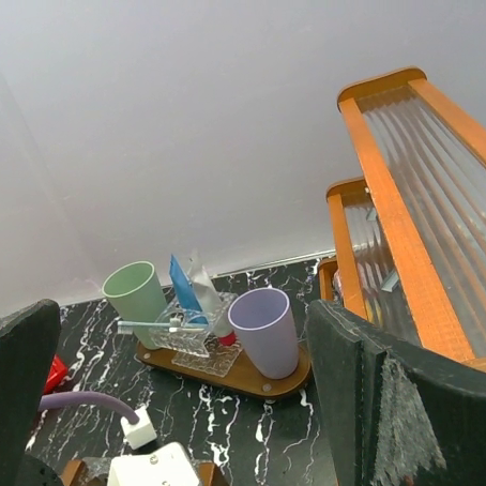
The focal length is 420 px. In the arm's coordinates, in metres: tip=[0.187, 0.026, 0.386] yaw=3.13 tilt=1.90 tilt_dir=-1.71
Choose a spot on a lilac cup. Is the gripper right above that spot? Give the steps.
Lilac cup: pixel (260, 315)
Where the gripper would land: (265, 477)
Offset right in the picture ≈ -0.004 m
Offset up in the picture ≈ 0.321 m
Picture right, in the arm's axes = (cos(yaw), sin(yaw)) = (cos(3.13), sin(3.13)) = (-1.000, 0.012)
Picture up, in the arm's axes = (-sin(yaw), cos(yaw)) = (-0.012, -1.000)
Move = offset right * picture right + offset up * picture up = -0.004 * (-1.000, 0.012) + 0.321 * (-0.012, -1.000) = (0.000, -0.321) m
New position = tip + move = (0.187, 0.026) + (0.000, -0.321) = (0.187, -0.295) m
Length of the move = sqrt(0.000^2 + (-0.321)^2) = 0.321 m
Lined up (within 0.02 m)? 0.321 >= 0.02, so no
